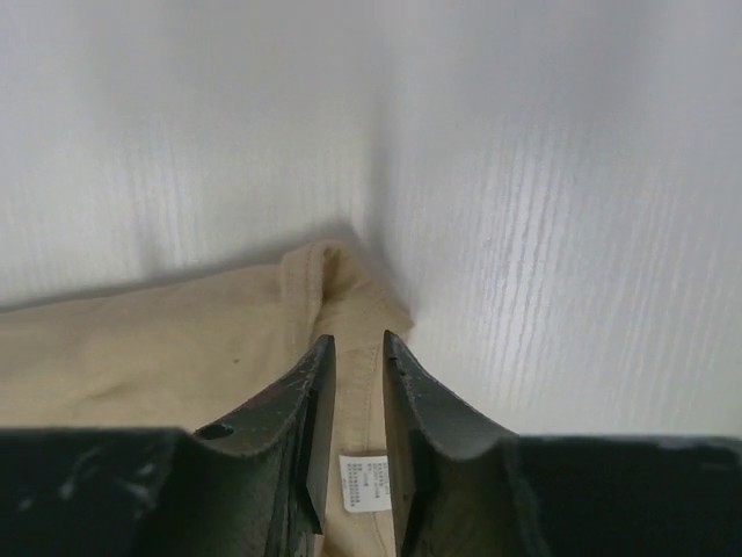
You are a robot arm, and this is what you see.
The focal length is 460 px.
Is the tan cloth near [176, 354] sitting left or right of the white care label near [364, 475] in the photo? left
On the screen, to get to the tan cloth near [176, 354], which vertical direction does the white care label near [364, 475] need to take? up
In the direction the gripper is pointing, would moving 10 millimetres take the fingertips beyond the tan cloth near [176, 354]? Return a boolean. False
